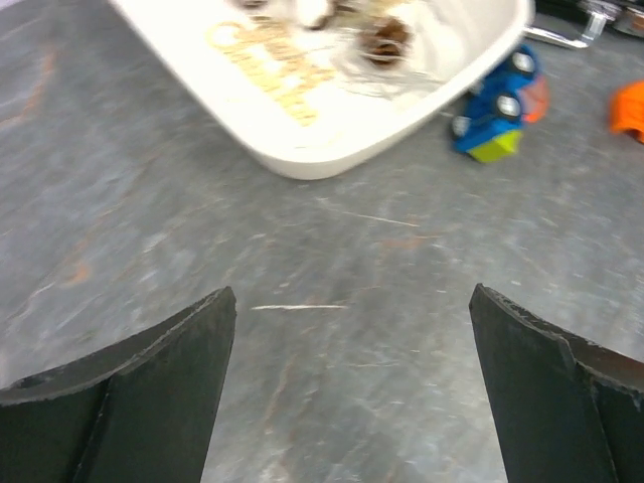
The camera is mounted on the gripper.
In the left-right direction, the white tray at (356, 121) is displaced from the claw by 1 millimeter right.
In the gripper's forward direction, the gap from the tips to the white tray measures 247 millimeters.
